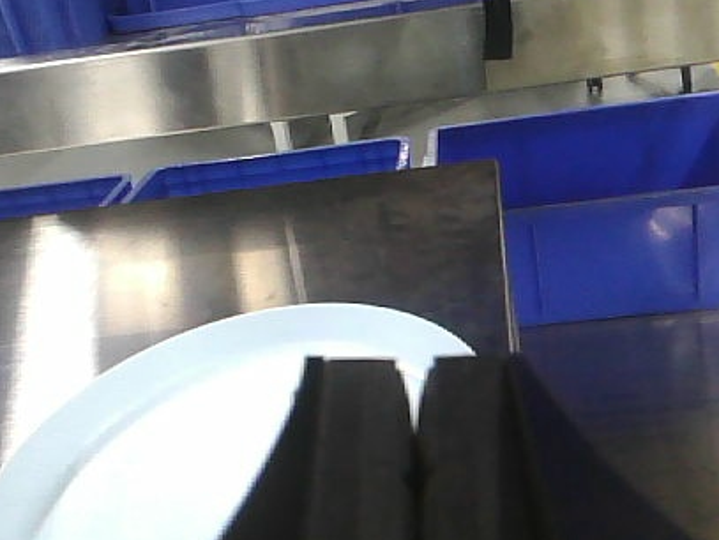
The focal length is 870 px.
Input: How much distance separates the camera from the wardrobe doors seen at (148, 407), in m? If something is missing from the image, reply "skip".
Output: skip
Input: Locate a blue bin with one point. If something is missing from the image, reply "skip".
Output: (642, 202)
